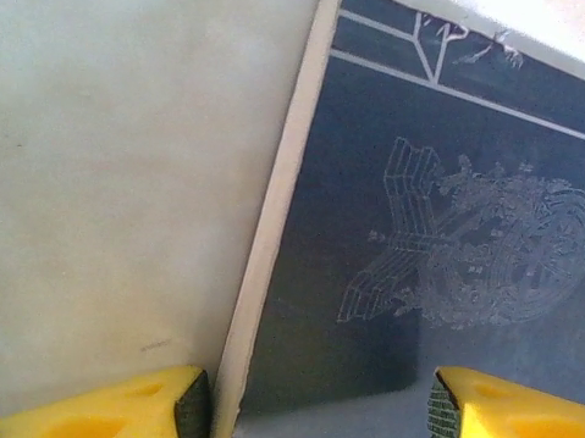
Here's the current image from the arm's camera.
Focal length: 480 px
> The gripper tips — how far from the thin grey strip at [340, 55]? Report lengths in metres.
Approximately 0.062 metres.
